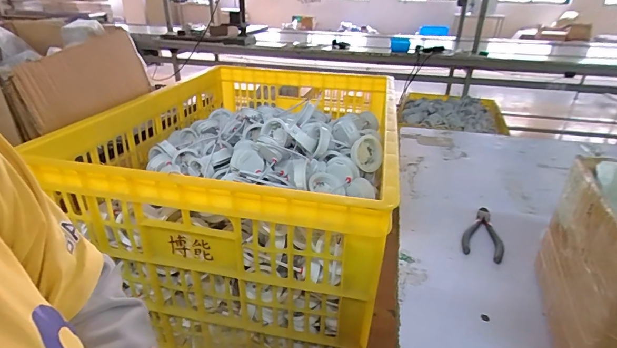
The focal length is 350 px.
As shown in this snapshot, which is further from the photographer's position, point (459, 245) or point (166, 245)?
point (166, 245)

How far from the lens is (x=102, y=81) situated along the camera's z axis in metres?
0.878

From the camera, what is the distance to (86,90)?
826 millimetres

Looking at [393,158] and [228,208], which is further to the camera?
[393,158]

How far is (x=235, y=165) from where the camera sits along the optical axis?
71.5cm

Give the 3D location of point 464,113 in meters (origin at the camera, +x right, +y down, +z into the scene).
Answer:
(1.038, -0.402, 2.343)

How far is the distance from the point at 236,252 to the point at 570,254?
0.428 m

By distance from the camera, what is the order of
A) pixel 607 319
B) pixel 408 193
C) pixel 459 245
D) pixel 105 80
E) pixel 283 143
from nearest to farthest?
1. pixel 607 319
2. pixel 459 245
3. pixel 408 193
4. pixel 283 143
5. pixel 105 80

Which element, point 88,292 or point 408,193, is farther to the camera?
point 408,193

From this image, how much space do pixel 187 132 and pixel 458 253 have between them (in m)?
0.804

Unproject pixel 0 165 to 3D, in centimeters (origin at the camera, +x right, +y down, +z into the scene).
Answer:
(-20.5, -0.6, 23.3)

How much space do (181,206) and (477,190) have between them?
19.75 inches

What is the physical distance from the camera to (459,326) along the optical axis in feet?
1.204

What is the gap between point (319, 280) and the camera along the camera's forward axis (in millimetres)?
561

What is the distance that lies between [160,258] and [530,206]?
628 millimetres

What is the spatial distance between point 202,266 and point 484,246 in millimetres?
438

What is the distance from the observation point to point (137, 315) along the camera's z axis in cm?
31.3

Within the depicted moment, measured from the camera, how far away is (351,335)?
600 millimetres

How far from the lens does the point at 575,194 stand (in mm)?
344

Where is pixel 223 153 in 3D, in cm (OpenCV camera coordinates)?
(-19.6, -4.8, 81.0)

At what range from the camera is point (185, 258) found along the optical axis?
0.594 metres

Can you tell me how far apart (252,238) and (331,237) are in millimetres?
125

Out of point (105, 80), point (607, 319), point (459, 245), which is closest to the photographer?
point (607, 319)
